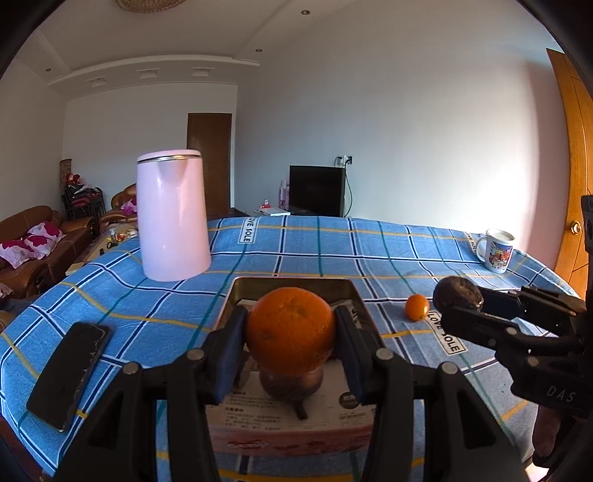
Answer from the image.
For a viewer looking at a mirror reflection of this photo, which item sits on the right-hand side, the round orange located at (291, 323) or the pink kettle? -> the pink kettle
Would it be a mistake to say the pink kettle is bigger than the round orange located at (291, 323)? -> no
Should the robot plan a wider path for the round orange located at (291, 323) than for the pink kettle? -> no
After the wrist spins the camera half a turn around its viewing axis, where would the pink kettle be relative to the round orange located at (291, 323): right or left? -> right
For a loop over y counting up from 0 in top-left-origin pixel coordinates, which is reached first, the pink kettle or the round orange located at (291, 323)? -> the pink kettle
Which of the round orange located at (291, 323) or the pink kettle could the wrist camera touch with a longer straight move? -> the pink kettle
